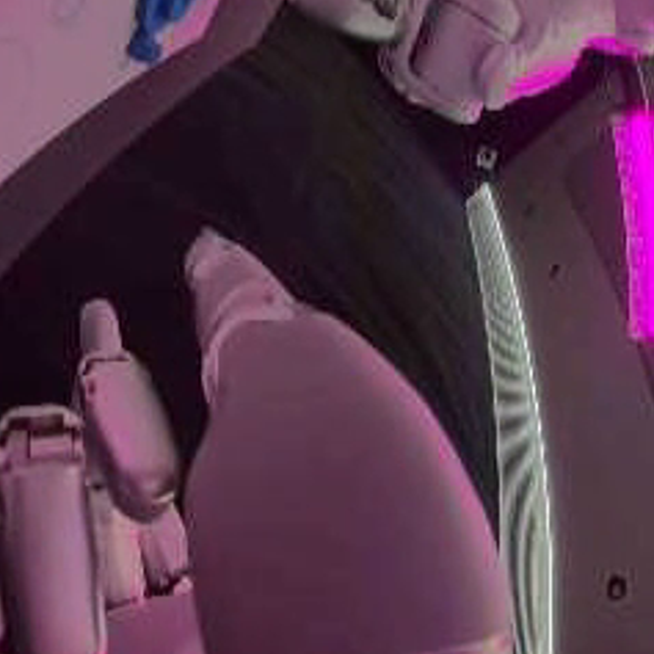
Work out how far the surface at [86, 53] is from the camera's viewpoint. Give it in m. About 0.17 m.
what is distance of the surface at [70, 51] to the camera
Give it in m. About 0.15 m.
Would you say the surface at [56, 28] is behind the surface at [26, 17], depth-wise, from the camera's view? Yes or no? Yes.
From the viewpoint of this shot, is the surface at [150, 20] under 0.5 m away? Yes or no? Yes.
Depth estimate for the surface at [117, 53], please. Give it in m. About 0.21 m.
